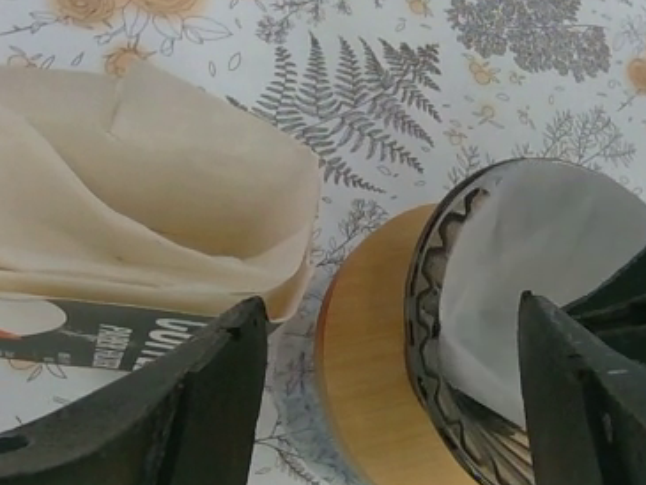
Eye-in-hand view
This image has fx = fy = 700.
<question>Tell me the distance between the camera and the orange carton at (18, 321). Give it in inches.</question>
<answer>roughly 9.3 inches</answer>
<question>What's the depth of the surface at (524, 131) in this frame? Give it in inches.</question>
<answer>roughly 16.8 inches</answer>
<question>Farther one, the surface at (337, 130) or the dripper at (386, 411)?</question>
<answer>the surface at (337, 130)</answer>
<question>Guess how far the surface at (517, 76) is from the lens. Give it in inches.</question>
<answer>roughly 17.3 inches</answer>
<question>What's the distance to the surface at (82, 163) from the camera position? Give it in inches.</question>
<answer>roughly 10.0 inches</answer>
<question>Which of these is closer to the viewer: the surface at (176, 415) or the surface at (271, 84)?</question>
<answer>the surface at (176, 415)</answer>
<question>distance from the surface at (512, 55) to the dripper at (386, 411)? Give it in inches.</question>
<answer>roughly 11.6 inches</answer>
